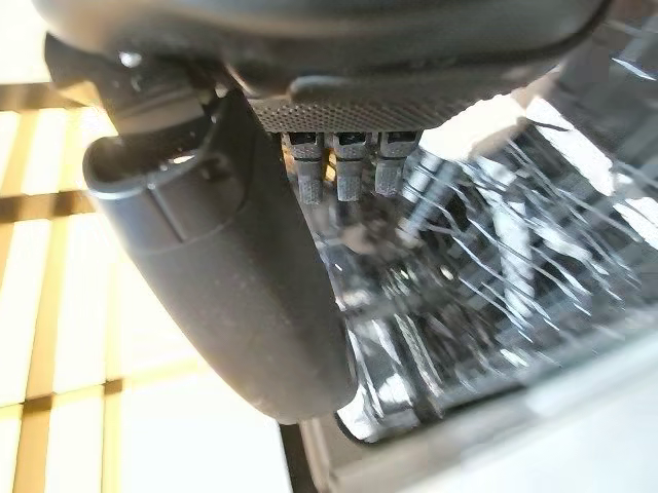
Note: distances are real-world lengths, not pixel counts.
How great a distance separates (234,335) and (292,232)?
0.075ft

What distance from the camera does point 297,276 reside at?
6.1 cm

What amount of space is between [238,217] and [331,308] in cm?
3.6

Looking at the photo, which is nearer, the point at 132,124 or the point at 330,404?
the point at 132,124

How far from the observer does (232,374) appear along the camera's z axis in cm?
6.9

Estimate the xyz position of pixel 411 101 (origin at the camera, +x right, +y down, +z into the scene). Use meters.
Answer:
(0.017, -0.031, 0.063)

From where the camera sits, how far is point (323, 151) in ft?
0.427

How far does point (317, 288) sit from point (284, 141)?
0.070m

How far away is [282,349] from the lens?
2.58 inches

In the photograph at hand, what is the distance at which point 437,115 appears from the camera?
0.072 metres

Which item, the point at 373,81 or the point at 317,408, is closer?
the point at 373,81

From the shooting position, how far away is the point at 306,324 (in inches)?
2.61

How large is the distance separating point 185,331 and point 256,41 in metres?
0.051

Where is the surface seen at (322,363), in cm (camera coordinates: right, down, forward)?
(-0.2, 2.5, 7.5)

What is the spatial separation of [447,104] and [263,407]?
0.271 feet

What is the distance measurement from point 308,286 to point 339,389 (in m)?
0.037

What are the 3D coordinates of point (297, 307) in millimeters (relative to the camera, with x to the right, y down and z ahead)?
(-6, 10, 63)

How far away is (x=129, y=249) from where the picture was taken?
4.9cm

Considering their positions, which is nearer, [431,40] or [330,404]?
[431,40]

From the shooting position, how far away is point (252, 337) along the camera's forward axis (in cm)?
6.1

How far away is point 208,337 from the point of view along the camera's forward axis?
2.40 inches
